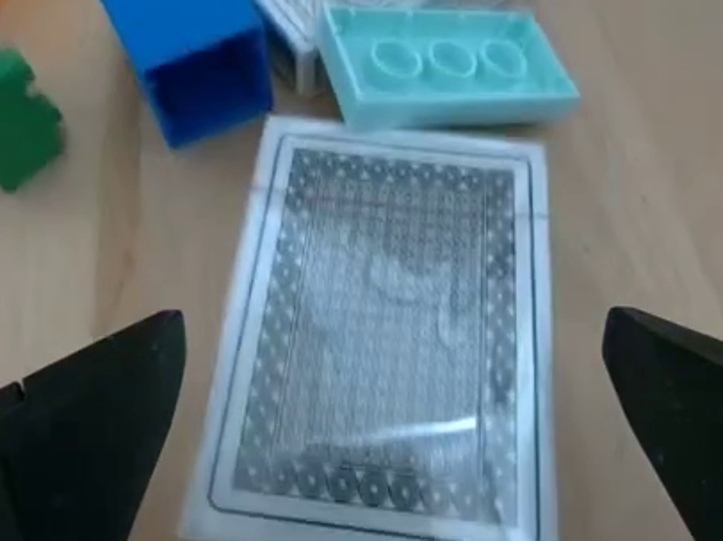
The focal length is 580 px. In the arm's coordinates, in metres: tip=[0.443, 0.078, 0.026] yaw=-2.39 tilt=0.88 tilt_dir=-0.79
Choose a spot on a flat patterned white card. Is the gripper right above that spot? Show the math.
Flat patterned white card: at (378, 337)
Spot straight below the gripper: (393, 341)
Offset right in the picture ~ -0.003 m
Offset up in the picture ~ 0.001 m
Picture right, in the arm's axes = (cos(yaw), sin(yaw)) = (cos(-2.39), sin(-2.39)) = (-0.731, -0.683)
Picture up, in the arm's axes = (-sin(yaw), cos(yaw)) = (0.683, -0.731)
Move = offset right * picture right + offset up * picture up = -0.003 * (-0.731, -0.683) + 0.001 * (0.683, -0.731) = (0.003, 0.001) m
Target = tip + move = (0.443, 0.078) + (0.003, 0.001) = (0.446, 0.079) m
Length of the move = sqrt(0.003**2 + 0.001**2) = 0.003 m
Lined up (within 0.02 m)? 0.003 < 0.02, so yes
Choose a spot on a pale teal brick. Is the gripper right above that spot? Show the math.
Pale teal brick: at (451, 64)
Spot straight below the gripper: (393, 341)
Offset right in the picture ~ 0.019 m
Offset up in the picture ~ 0.074 m
Picture right, in the arm's axes = (cos(yaw), sin(yaw)) = (cos(-2.39), sin(-2.39)) = (-0.731, -0.683)
Picture up, in the arm's axes = (-sin(yaw), cos(yaw)) = (0.683, -0.731)
Move = offset right * picture right + offset up * picture up = 0.019 * (-0.731, -0.683) + 0.074 * (0.683, -0.731) = (0.037, -0.067) m
Target = tip + move = (0.443, 0.078) + (0.037, -0.067) = (0.480, 0.011) m
Length of the move = sqrt(0.037**2 + (-0.067)**2) = 0.077 m
Lined up (within 0.02 m)? 0.077 >= 0.02, so no
